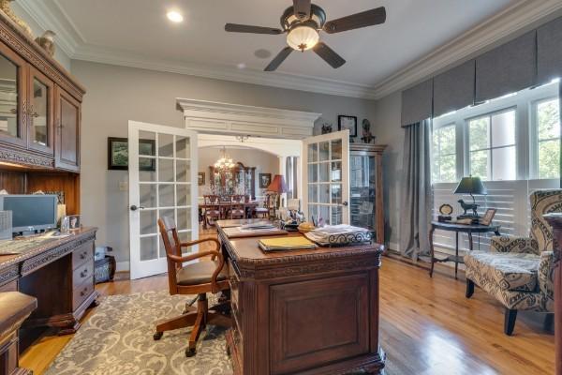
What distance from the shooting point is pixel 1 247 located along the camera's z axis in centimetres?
162

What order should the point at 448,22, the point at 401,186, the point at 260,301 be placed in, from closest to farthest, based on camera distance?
the point at 260,301 → the point at 448,22 → the point at 401,186

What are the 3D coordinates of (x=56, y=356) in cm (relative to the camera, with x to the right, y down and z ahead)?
(-149, 113, 174)

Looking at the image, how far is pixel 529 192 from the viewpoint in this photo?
2.76m

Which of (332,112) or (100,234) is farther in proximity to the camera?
(332,112)

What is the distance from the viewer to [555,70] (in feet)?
7.64

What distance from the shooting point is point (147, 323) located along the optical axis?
213 cm

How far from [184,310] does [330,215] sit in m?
2.43

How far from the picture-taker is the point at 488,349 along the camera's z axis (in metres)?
1.79

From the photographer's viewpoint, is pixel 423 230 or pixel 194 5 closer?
pixel 194 5

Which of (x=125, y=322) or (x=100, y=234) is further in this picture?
(x=100, y=234)

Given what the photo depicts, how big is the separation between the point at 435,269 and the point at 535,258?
4.22 feet

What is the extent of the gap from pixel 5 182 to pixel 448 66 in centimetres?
488

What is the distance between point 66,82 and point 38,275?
166 cm

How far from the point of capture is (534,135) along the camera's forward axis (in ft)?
8.98

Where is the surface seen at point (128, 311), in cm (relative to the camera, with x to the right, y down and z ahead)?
(-136, 111, 234)

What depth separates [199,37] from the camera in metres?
3.00

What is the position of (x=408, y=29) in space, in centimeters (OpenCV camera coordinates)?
(141, -174, 289)

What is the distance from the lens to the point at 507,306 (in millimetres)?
1950

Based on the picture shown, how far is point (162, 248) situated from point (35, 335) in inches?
58.9

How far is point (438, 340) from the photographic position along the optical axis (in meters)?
1.89

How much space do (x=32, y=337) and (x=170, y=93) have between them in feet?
9.56

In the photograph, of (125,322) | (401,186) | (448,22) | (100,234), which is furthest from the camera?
(401,186)
